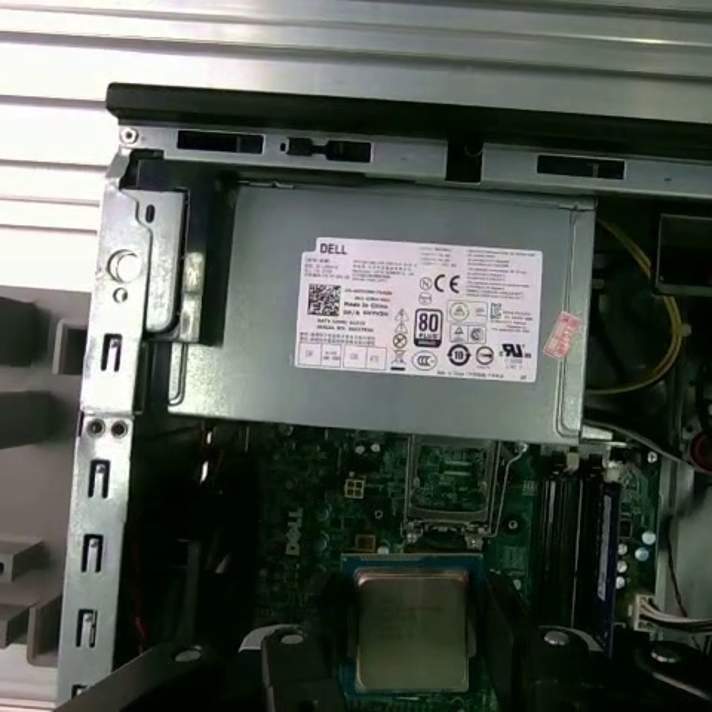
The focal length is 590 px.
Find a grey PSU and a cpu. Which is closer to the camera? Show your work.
Grey PSU: pixel (395, 310), depth ≈ 18.9 cm
Cpu: pixel (413, 629), depth ≈ 15.0 cm
Compare the depths: 15.0 < 18.9
Closer to the camera: cpu
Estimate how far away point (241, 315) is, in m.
0.19
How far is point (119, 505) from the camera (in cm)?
17.4
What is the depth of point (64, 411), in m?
0.34
